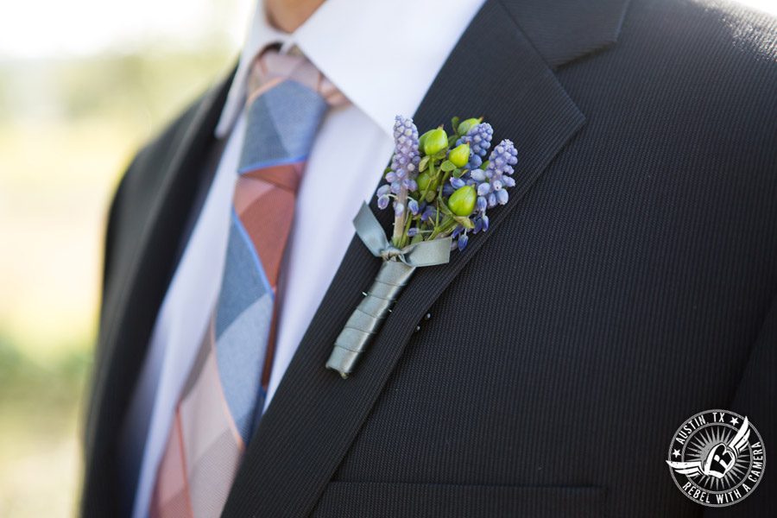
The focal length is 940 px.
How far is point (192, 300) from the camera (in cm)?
45.2
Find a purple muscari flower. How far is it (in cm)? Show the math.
Pixel: (403, 161)
Opposite edges: (397, 216), (407, 117)
Size in the image = √((407 − 397)² + (216 − 117)²) = 100 px
Actual size ≈ 3.5 cm
Depth = focal length × actual size / size in the image = 940 × 3.5 / 100 = 32.9 cm
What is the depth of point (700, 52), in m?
0.342
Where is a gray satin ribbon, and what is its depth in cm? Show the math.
Pixel: (380, 287)
Opposite edges: (340, 374), (406, 246)
Size in the image = √((406 − 340)² + (374 − 246)²) = 144 px
Actual size ≈ 5.1 cm
Depth = focal length × actual size / size in the image = 940 × 5.1 / 144 = 33.3 cm
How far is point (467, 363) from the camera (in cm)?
32.7
